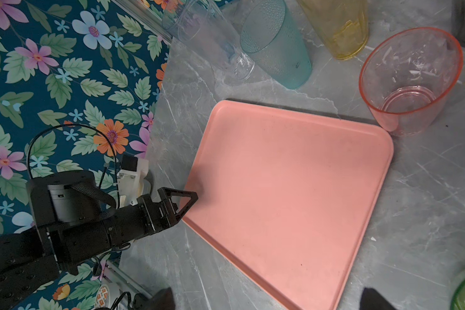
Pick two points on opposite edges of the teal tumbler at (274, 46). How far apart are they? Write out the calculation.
Actual span: about 7.8 cm
Endpoints: (251, 57), (300, 34)
Apparent span = sqrt((300 - 251)^2 + (57 - 34)^2) = 54 px
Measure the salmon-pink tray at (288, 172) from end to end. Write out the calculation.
Actual span: about 27.5 cm
Endpoints: (249, 277), (309, 114)
Apparent span = sqrt((309 - 249)^2 + (277 - 114)^2) = 174 px
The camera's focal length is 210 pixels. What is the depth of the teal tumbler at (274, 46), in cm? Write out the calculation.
Depth = focal length * actual span / apparent span = 210 * 7.8 / 54 = 30.3 cm
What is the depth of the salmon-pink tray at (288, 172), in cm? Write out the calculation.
Depth = focal length * actual span / apparent span = 210 * 27.5 / 174 = 33.2 cm
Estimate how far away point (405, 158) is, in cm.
26.6
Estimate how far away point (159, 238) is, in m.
0.54
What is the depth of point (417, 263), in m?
0.24
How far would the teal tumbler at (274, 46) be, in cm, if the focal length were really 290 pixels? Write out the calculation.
Depth = focal length * actual span / apparent span = 290 * 7.8 / 54 = 41.9 cm
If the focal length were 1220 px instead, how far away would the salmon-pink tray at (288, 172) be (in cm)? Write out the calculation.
Depth = focal length * actual span / apparent span = 1220 * 27.5 / 174 = 192.8 cm
